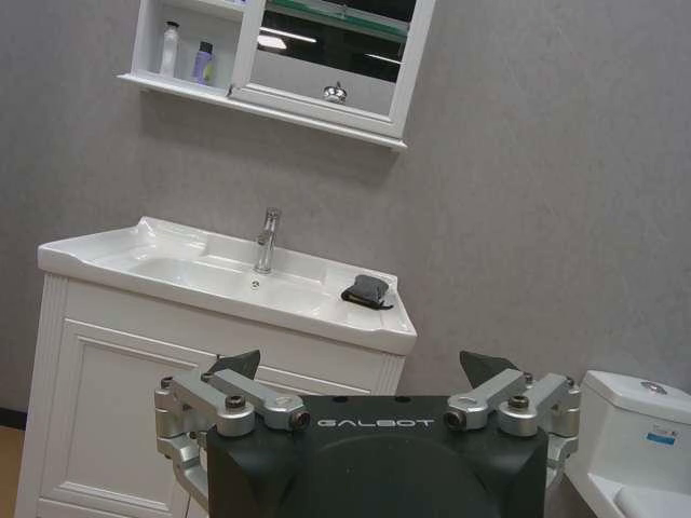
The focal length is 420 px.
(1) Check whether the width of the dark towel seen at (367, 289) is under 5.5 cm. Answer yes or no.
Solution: no
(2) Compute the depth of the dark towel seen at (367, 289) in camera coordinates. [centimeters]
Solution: Around 118.3 cm.
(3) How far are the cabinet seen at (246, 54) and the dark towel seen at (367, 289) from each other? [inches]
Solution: roughly 28.1 in
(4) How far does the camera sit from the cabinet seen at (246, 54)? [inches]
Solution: I'd estimate 43.9 in.
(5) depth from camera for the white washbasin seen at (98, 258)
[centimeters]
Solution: About 94.4 cm from the camera.
